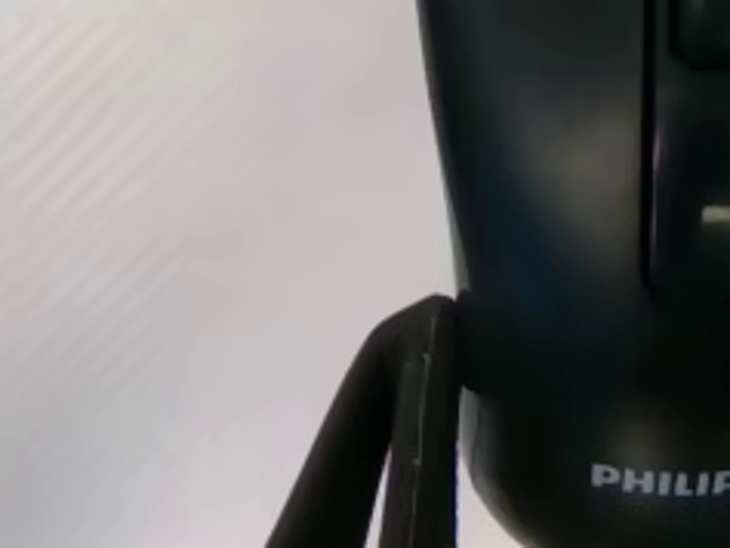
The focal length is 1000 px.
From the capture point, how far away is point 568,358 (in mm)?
108

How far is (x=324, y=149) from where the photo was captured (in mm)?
260

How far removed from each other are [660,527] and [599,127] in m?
0.048

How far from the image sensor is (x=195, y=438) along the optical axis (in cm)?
28.1

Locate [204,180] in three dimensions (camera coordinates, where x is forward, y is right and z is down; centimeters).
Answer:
(26.4, -3.8, -2.2)

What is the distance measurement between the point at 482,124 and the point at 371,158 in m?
0.155

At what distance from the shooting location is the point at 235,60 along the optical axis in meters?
0.257

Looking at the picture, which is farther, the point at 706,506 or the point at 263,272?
the point at 263,272

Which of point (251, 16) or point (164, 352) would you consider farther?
point (164, 352)

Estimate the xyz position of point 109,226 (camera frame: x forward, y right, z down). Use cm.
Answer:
(26.9, -6.1, -1.1)

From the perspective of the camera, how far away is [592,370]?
0.352 ft

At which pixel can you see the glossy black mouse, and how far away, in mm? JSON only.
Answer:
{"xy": [669, 133], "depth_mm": 97}

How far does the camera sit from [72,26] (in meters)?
0.259

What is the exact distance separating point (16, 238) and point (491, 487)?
18.0 cm

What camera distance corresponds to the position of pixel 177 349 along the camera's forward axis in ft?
0.903

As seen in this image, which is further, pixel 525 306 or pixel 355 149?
pixel 355 149

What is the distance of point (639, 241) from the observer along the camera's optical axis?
10.1cm
